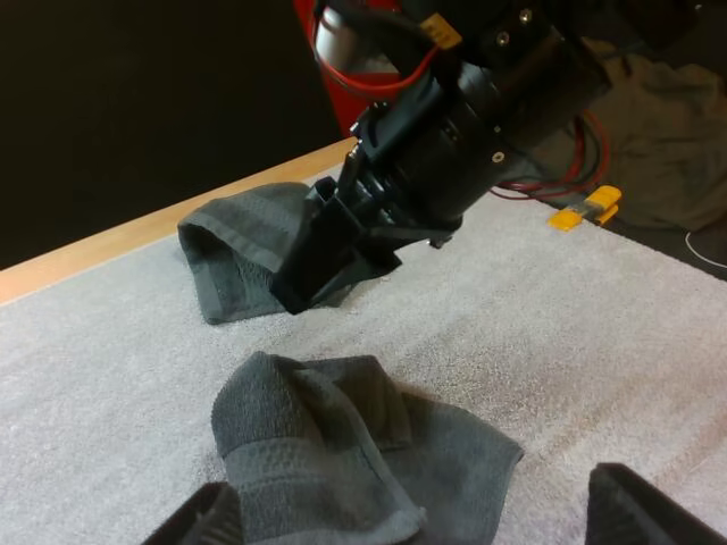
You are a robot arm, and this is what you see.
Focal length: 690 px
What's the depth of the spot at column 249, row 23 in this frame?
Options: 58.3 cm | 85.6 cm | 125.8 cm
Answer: 125.8 cm
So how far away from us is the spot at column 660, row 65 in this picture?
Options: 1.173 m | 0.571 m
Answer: 1.173 m
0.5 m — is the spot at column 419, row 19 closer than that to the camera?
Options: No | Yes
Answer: Yes
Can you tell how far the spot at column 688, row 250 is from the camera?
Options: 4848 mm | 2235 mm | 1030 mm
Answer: 1030 mm
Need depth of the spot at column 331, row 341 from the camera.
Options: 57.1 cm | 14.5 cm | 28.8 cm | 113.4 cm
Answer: 57.1 cm
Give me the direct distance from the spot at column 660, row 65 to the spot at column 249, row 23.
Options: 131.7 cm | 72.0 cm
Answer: 72.0 cm
